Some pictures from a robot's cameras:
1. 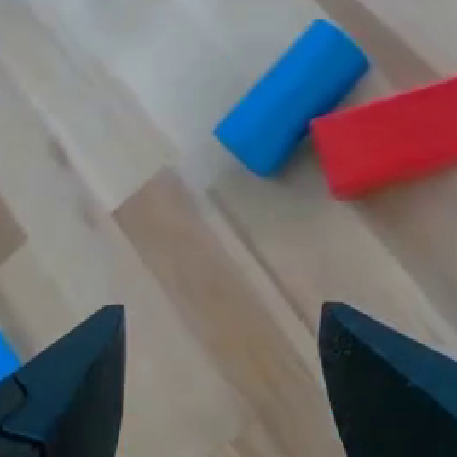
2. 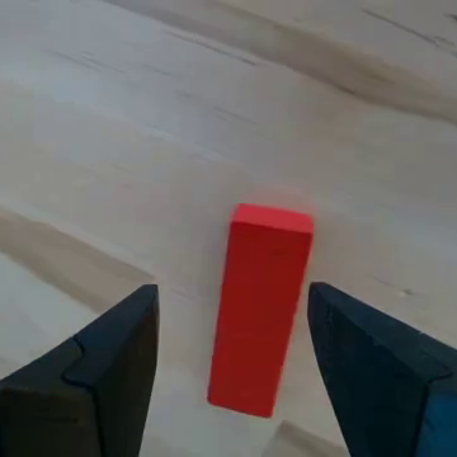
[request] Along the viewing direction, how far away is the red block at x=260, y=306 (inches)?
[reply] 5 in
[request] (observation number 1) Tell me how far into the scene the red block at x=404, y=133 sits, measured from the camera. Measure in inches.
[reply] 8 in
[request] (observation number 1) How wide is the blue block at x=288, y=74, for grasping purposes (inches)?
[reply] 1 in
